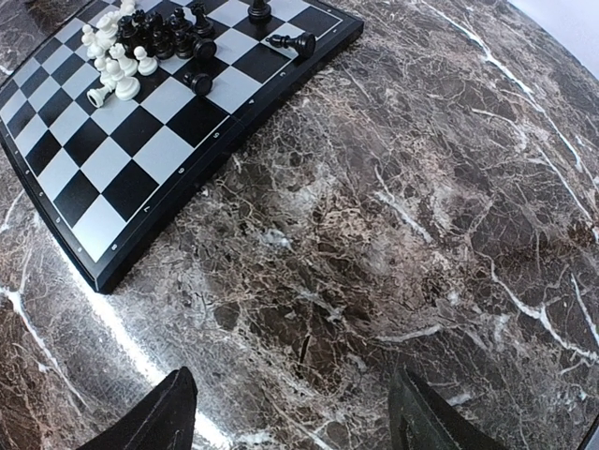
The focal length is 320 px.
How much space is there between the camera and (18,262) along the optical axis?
0.191 metres

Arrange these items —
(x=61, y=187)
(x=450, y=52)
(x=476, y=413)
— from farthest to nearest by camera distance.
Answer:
1. (x=450, y=52)
2. (x=61, y=187)
3. (x=476, y=413)

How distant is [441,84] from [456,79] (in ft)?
0.063

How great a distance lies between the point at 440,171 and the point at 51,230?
0.275m

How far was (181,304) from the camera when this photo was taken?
184 millimetres

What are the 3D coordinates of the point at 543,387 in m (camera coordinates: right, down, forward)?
(0.182, 0.117, 0.161)

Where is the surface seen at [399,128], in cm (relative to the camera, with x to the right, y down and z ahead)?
(7.7, -6.9, 21.4)

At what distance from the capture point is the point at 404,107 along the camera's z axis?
0.219 metres

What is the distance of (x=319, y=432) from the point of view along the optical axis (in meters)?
0.162

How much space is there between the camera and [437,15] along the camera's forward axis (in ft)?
0.823

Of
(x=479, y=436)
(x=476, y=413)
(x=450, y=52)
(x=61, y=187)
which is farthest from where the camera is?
(x=450, y=52)

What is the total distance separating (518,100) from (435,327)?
8.45 inches

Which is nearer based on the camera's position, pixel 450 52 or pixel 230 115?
pixel 230 115

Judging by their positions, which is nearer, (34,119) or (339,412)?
(339,412)

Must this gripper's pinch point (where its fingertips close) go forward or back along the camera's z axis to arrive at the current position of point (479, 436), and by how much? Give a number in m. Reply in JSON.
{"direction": "back", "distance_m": 0.040}

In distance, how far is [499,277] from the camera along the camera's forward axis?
0.184 m

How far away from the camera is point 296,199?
0.201 m

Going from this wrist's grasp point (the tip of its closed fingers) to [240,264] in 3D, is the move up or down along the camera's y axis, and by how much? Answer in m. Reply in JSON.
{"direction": "up", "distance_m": 0.029}

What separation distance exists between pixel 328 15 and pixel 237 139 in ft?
0.452

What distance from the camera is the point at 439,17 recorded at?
0.821ft

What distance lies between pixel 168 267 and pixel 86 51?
22.2 centimetres

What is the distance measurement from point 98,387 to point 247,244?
0.142m

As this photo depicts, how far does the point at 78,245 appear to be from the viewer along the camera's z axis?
17.8 cm

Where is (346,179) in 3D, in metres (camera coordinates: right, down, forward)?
(0.036, -0.030, 0.204)

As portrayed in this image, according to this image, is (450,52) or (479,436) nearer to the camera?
(479,436)

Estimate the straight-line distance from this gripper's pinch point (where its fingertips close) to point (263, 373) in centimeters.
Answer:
8.8

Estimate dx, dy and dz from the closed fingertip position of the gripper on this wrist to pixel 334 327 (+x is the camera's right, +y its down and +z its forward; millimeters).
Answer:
(25, 7, 86)
